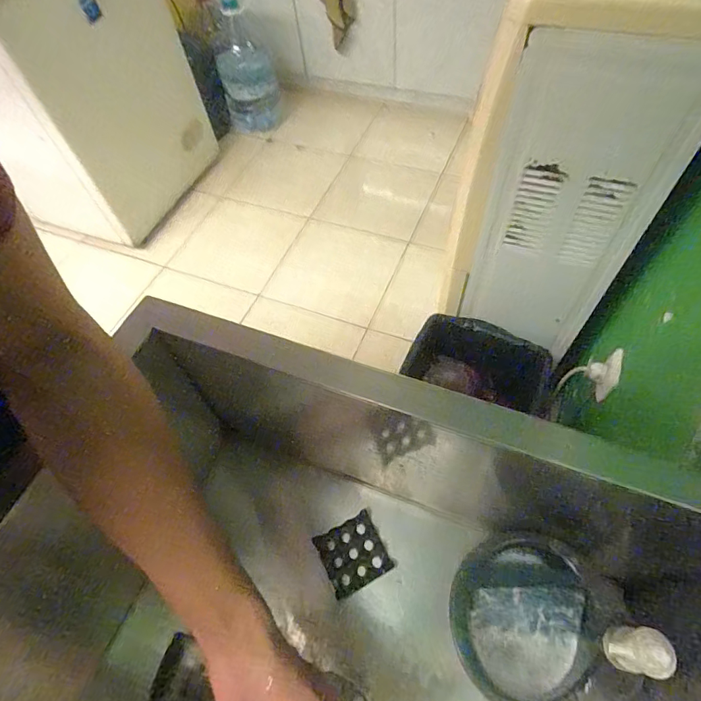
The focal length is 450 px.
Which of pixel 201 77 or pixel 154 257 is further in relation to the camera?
pixel 201 77

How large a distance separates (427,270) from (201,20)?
135.6 centimetres

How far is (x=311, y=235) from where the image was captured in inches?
70.01

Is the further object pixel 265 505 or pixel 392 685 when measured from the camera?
pixel 265 505

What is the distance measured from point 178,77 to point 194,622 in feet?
6.05

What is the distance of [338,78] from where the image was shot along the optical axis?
218.8 centimetres

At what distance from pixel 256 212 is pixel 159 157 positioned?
409 mm

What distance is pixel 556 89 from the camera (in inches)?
24.72

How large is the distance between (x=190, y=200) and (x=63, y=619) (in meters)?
1.61

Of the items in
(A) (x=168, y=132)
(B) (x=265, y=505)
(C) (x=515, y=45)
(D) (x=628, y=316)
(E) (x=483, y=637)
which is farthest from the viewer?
(A) (x=168, y=132)

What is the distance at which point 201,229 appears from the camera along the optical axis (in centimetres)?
180.5

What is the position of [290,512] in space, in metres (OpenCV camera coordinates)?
(-0.074, 0.200, 0.548)

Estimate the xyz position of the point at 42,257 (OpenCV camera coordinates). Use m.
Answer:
(-0.200, -0.060, 0.289)

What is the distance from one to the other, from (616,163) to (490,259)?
28.8cm

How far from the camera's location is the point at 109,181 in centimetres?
164.6

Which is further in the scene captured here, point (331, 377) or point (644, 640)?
point (331, 377)

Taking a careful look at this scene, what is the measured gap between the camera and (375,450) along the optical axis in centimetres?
57.2

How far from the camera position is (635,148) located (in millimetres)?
609

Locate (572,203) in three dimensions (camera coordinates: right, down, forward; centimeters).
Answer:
(35.3, -23.4, 70.9)

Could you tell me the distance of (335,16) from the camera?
6.181 ft

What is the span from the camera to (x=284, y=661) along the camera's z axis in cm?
33.3

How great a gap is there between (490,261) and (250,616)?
2.487 feet

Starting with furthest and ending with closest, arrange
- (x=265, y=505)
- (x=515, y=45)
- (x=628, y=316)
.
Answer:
1. (x=628, y=316)
2. (x=515, y=45)
3. (x=265, y=505)
